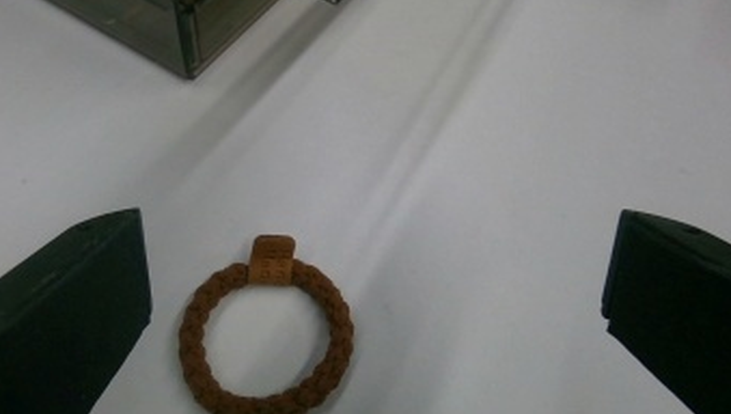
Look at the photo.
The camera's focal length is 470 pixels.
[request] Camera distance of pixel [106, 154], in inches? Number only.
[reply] 6.7
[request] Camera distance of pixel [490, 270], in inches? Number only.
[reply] 7.2
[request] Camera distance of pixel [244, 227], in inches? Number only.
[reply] 6.7
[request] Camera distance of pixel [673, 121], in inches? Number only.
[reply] 9.5
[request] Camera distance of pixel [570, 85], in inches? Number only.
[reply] 9.5
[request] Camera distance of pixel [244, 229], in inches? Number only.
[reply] 6.7
